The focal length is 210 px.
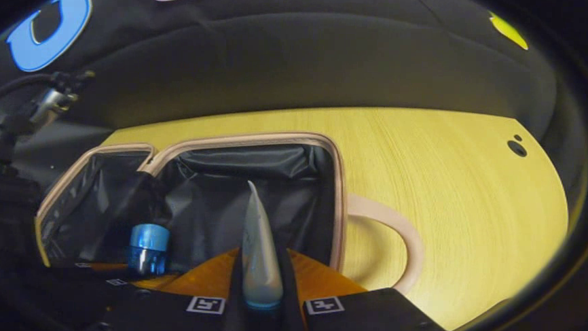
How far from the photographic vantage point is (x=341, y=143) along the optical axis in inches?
11.80

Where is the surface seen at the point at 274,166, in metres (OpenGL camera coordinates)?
(-0.021, -0.002, -0.228)

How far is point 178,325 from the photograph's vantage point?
0.037 meters

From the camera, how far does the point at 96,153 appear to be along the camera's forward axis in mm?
238

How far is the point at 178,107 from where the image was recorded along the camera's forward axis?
0.369m

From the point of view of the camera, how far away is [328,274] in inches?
3.76

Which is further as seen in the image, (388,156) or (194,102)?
(194,102)

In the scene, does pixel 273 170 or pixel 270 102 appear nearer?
pixel 273 170

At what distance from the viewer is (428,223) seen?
0.188m

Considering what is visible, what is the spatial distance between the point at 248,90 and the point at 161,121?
0.243m

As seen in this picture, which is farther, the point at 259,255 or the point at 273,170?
the point at 273,170

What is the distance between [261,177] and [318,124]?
16.0 centimetres

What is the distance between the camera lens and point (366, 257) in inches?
6.77

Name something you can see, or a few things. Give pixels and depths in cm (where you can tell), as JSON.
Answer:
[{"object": "yellow wooden table", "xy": [455, 191]}, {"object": "suitcase", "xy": [331, 191]}, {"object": "pale blue-grey tube", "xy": [259, 246], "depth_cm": 10.8}]

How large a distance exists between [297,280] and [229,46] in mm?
330

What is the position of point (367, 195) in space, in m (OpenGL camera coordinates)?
(0.088, -0.038, -0.229)

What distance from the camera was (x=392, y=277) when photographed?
150mm

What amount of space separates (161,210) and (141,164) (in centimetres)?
8.0
